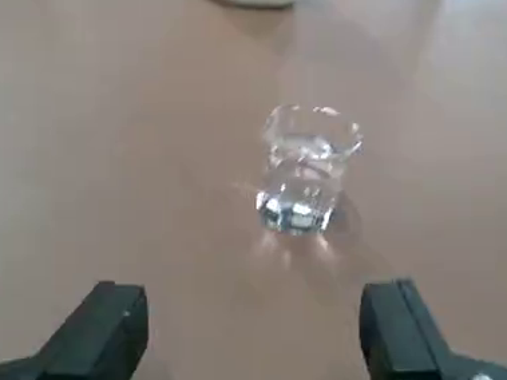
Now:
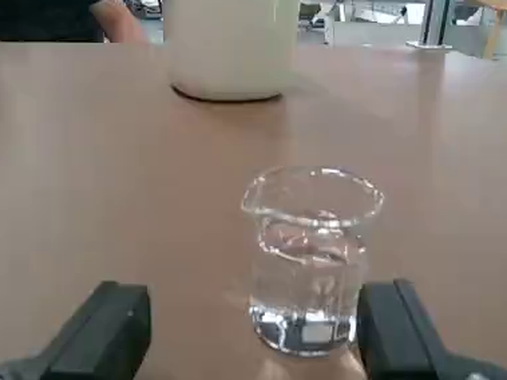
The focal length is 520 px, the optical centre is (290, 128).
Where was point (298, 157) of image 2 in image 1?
[301, 73]
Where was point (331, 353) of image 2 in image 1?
[309, 233]
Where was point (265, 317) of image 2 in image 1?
[268, 204]
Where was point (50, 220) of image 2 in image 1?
[105, 107]
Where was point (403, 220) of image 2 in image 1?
[376, 141]
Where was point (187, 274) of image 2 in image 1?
[211, 165]
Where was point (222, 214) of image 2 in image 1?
[237, 119]
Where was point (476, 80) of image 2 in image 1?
[473, 10]
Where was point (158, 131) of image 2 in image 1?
[184, 31]
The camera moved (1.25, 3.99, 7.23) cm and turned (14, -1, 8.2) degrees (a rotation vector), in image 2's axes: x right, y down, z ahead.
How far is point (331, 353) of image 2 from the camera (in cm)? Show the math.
Match in image 1: (309, 233)
Lens distortion: small
With the camera's turn undone = (309, 233) rotated by (-14, 1, -8.2) degrees = (346, 370)
Shift in y = 370 − 353 = 17 px
Pixels from centre = 370 − 128 = 242 px
Depth = (focal length × move down − pixels from centre × move ahead) / shift = (520 × 3.99 − 242 × 7.23) / 17 = (2074.8 − 1749.66) / 17 = 325.14 / 17 = 19.1 cm
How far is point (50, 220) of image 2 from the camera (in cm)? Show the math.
Match in image 1: (105, 107)
Lens distortion: small
With the camera's turn undone = (105, 107) rotated by (-14, 1, -8.2) degrees = (119, 262)
Shift in x = 119 − 50 = 69 px
Pixels from centre = 119 − 290 = -171 px
Depth = (focal length × move right − pixels from centre × move ahead) / shift = (520 × 1.25 − (-171) × 7.23) / 69 = (650 − (-1236.33)) / 69 = 1886.33 / 69 = 27.3 cm
